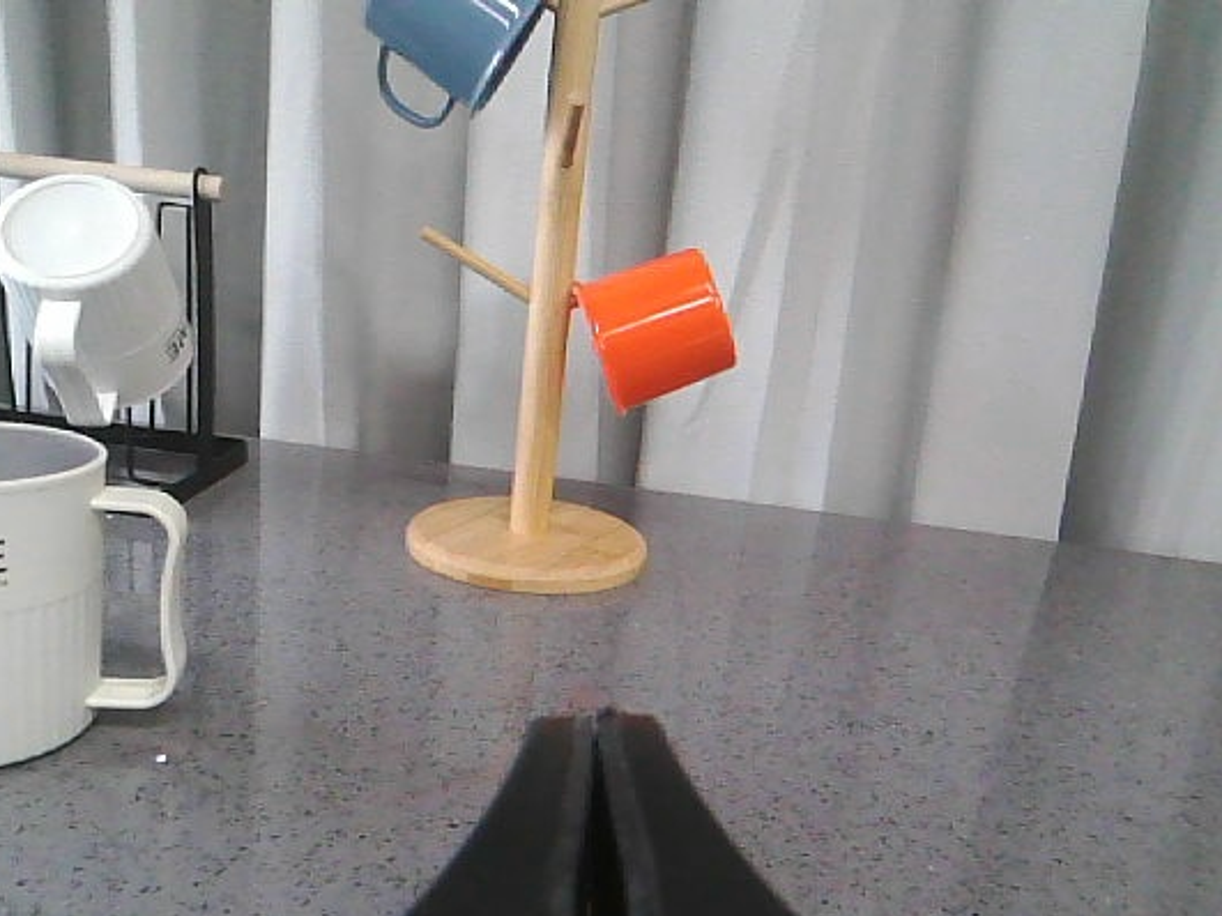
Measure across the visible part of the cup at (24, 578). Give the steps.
Real size ~ 11.5 cm
Opposite edges: (24, 424), (24, 758)
Size in pixels = 758 - 424 = 334 px
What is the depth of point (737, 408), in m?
0.743
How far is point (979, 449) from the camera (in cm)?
72.9
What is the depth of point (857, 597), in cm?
60.4
